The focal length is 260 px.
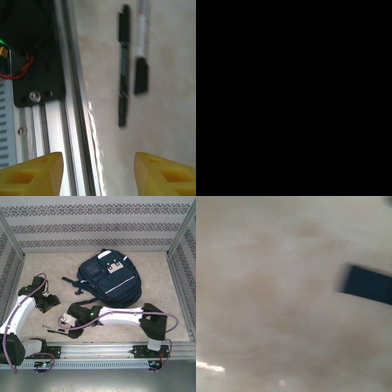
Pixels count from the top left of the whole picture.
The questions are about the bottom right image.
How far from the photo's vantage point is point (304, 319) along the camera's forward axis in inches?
8.88

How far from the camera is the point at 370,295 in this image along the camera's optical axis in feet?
0.819

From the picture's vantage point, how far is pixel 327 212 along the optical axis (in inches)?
8.24

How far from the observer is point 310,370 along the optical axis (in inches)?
9.60

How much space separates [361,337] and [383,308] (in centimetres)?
3.4

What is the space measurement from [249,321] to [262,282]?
33 mm

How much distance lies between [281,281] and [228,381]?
0.313 feet

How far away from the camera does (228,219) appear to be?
0.177 metres

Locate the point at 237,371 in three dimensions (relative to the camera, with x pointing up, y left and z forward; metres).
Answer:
(-0.065, 0.047, 0.211)

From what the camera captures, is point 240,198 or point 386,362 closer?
point 240,198

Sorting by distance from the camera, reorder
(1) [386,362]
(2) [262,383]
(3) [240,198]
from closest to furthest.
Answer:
(3) [240,198], (2) [262,383], (1) [386,362]

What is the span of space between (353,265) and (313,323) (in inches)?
2.33

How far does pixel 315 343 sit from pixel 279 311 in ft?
0.162

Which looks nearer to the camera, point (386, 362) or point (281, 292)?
point (281, 292)

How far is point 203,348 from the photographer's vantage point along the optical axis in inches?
7.56

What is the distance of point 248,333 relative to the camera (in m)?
0.206

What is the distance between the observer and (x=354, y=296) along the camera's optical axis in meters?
0.242

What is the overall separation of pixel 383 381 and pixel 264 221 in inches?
8.43

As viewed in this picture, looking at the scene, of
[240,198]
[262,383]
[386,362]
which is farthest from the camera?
[386,362]

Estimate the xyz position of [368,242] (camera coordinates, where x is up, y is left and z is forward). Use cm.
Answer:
(4.2, -6.1, 23.4)

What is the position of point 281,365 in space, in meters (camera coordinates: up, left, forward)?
(-0.064, 0.011, 0.228)

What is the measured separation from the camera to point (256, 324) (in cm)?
20.7
